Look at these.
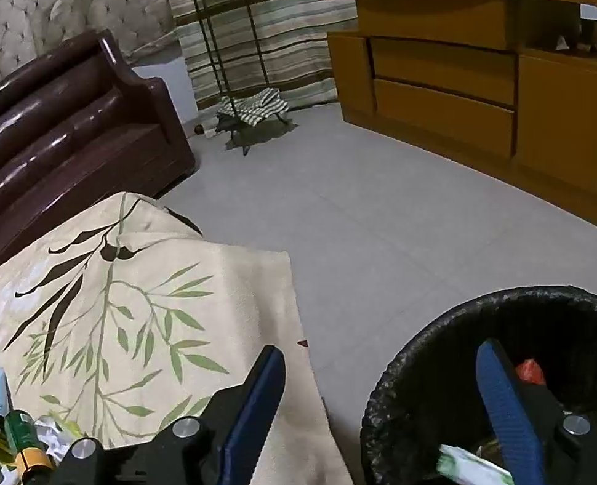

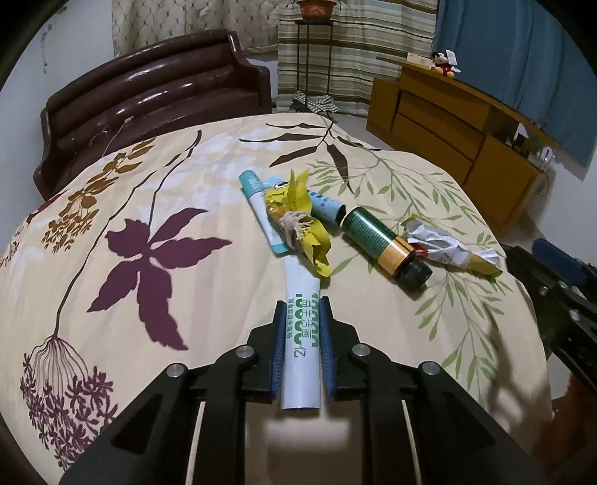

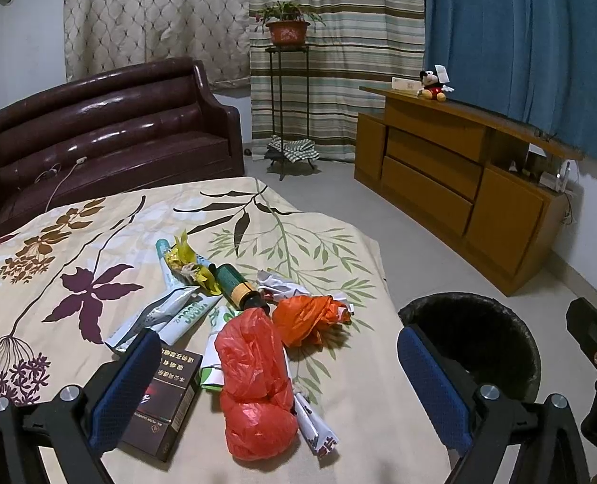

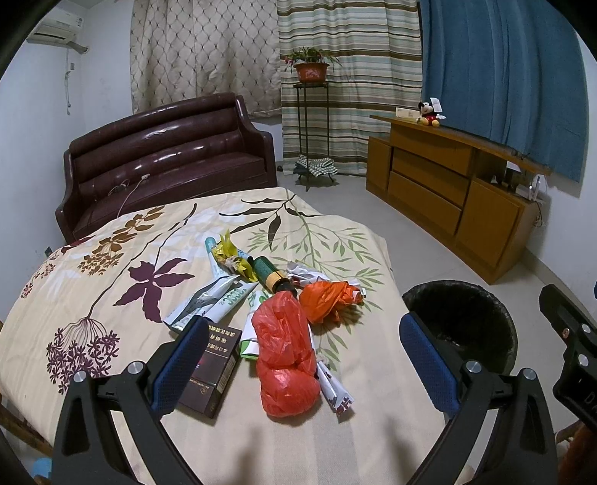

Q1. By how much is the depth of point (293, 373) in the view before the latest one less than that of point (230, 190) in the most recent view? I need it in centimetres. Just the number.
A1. 158.1

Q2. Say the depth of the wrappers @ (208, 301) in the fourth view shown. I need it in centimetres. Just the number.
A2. 24.1

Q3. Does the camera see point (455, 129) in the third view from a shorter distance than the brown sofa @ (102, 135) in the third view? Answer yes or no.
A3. yes

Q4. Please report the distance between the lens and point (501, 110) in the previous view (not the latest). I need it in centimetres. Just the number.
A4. 125.0

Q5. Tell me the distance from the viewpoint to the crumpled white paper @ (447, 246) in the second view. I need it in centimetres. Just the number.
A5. 14.3

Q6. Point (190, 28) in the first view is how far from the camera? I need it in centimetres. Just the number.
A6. 193.0

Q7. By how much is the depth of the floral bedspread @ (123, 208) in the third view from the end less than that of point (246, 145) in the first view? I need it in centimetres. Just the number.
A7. 179.4

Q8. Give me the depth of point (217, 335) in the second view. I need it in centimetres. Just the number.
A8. 11.9

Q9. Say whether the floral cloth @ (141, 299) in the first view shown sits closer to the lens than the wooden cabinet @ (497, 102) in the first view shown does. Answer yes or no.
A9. yes

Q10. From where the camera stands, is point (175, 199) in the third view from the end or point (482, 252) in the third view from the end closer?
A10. point (482, 252) in the third view from the end

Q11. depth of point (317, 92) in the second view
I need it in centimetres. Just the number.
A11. 169.0

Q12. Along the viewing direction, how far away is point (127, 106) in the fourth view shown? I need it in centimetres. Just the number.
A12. 165.3

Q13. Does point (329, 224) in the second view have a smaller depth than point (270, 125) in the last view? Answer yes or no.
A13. yes

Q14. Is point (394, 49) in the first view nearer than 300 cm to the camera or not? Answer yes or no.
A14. yes

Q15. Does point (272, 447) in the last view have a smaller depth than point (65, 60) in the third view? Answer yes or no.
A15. yes

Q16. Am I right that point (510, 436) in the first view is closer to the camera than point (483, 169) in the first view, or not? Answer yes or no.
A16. yes

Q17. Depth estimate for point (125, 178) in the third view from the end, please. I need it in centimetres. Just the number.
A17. 23.3

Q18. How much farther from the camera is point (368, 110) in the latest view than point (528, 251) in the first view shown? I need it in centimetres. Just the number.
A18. 96.7

